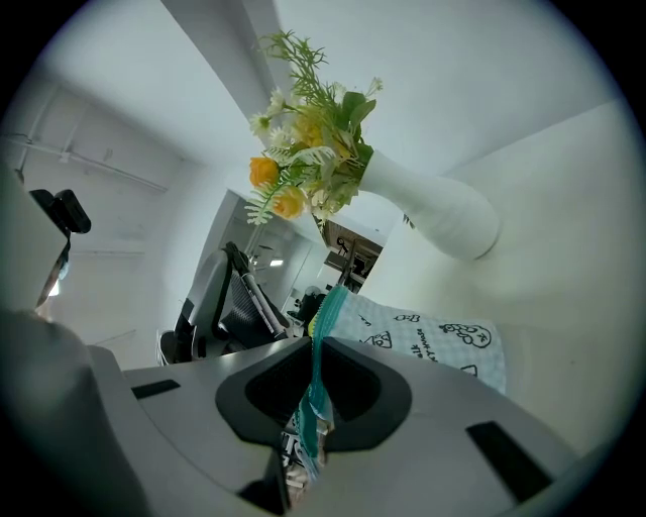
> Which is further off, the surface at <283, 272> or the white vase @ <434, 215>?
The surface at <283, 272> is further away.
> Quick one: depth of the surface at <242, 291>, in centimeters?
14.4 centimeters.
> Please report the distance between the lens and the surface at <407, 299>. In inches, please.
Its depth is about 12.4 inches.
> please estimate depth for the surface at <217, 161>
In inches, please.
Depth: 40.5 inches.
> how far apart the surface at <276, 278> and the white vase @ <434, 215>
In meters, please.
Straight line: 4.419 meters.
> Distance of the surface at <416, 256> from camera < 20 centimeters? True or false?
false
